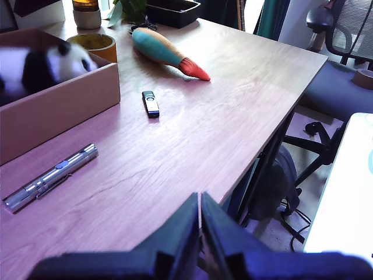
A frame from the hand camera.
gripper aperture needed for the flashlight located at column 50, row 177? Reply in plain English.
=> The flashlight located at column 50, row 177: about 18 mm.
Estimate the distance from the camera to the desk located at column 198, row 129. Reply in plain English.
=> Looks like 400 mm.
